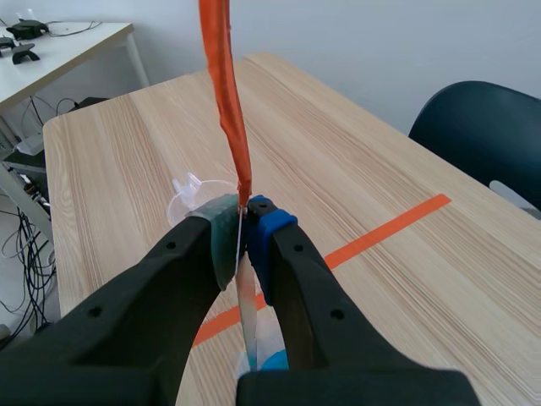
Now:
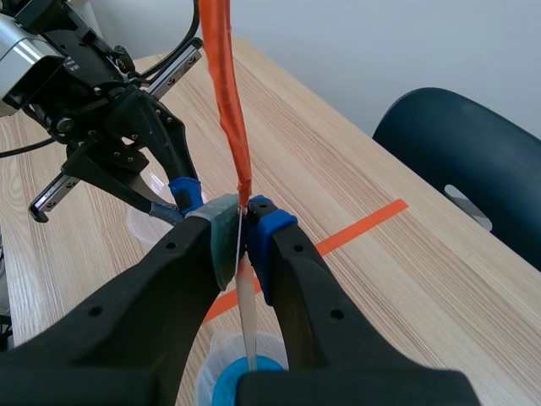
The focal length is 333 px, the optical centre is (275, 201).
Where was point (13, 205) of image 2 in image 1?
[64, 212]
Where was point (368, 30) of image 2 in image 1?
[398, 35]
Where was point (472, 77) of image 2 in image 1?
[511, 73]
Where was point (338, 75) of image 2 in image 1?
[369, 83]
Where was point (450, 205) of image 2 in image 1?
[499, 199]
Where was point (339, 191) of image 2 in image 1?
[376, 188]
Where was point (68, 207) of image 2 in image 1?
[112, 212]
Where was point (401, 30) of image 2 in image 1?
[432, 31]
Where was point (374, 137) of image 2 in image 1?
[410, 135]
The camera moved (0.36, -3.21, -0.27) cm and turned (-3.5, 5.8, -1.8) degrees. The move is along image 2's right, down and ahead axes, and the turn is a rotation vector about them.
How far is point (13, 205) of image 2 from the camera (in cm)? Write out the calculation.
Same point in image 1: (64, 212)
Lens distortion: small
With the camera's turn undone = (64, 212) rotated by (3.5, -5.8, 1.8) degrees = (13, 184)
Parallax in y = 184 − 205 = -21 px
Pixels from centre = 184 − 201 = -17 px
Depth = (focal length × move down − pixels from centre × move ahead) / parallax = (333 × (-3.21) − (-17) × (-0.27)) / (-21) = (-1068.93 − 4.59) / (-21) = -1073.52 / (-21) = 51.1 cm
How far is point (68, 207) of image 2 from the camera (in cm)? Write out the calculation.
Same point in image 1: (112, 212)
Lens distortion: small
With the camera's turn undone = (112, 212) rotated by (3.5, -5.8, 1.8) degrees = (68, 186)
Parallax in y = 186 − 207 = -21 px
Pixels from centre = 186 − 201 = -15 px
Depth = (focal length × move down − pixels from centre × move ahead) / parallax = (333 × (-3.21) − (-15) × (-0.27)) / (-21) = (-1068.93 − 4.05) / (-21) = -1072.98 / (-21) = 51.1 cm
